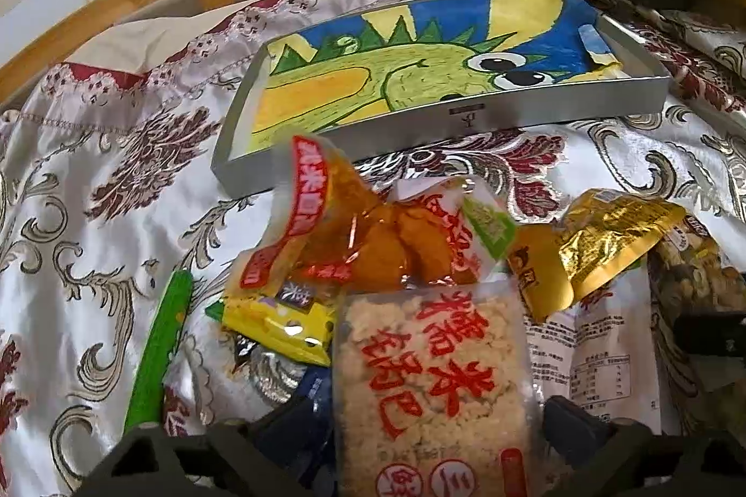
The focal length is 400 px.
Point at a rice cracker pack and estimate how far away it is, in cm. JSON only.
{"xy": [431, 388], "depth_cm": 14.7}
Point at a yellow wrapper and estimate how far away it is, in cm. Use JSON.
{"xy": [281, 321], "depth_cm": 16.1}
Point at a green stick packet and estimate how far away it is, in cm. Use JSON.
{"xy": [160, 350], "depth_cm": 17.2}
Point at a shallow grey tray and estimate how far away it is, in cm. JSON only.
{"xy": [560, 117], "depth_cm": 25.5}
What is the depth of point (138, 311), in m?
0.196
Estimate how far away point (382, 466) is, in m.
0.131
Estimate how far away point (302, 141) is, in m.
0.126
